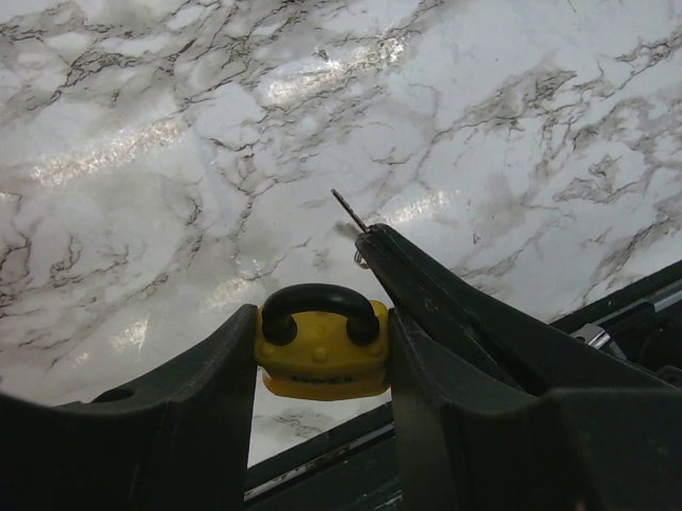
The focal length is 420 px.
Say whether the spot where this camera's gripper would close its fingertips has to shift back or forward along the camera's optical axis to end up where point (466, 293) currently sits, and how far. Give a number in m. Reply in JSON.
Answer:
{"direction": "back", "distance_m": 0.022}

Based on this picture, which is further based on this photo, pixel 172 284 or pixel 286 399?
pixel 286 399

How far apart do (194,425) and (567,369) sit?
3.58 inches

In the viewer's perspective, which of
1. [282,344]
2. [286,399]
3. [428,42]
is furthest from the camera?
[286,399]

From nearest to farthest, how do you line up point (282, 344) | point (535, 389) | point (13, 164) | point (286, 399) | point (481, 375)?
1. point (481, 375)
2. point (535, 389)
3. point (282, 344)
4. point (13, 164)
5. point (286, 399)

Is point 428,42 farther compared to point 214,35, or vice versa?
point 428,42

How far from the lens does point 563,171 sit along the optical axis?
35.1cm

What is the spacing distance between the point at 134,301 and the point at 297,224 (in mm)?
123

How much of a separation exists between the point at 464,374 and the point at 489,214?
0.280 metres

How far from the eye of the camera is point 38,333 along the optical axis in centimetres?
26.9

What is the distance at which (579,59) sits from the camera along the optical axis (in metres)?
0.330

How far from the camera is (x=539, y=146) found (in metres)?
0.339

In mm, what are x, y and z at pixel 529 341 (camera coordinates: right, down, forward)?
(51, 22, 115)

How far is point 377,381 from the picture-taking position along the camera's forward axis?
0.142m

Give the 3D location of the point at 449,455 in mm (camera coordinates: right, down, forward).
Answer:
(15, 28, 60)

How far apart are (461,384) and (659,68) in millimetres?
415

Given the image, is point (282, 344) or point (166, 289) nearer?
point (282, 344)

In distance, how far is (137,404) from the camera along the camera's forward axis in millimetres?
65

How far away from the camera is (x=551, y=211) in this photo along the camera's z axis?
0.357 metres

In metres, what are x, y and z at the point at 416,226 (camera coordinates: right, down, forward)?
(0.056, -0.027, 0.326)

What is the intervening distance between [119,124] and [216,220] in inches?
3.23

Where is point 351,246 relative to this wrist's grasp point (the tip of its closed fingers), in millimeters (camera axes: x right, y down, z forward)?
(12, -29, 165)

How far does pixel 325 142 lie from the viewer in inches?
11.46

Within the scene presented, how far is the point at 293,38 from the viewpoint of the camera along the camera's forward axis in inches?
10.61

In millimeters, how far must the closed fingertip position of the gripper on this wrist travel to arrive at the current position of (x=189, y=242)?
168

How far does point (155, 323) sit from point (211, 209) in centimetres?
8.9

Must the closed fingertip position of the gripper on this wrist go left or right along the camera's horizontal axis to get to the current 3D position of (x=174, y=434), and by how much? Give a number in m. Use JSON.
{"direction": "left", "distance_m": 0.021}
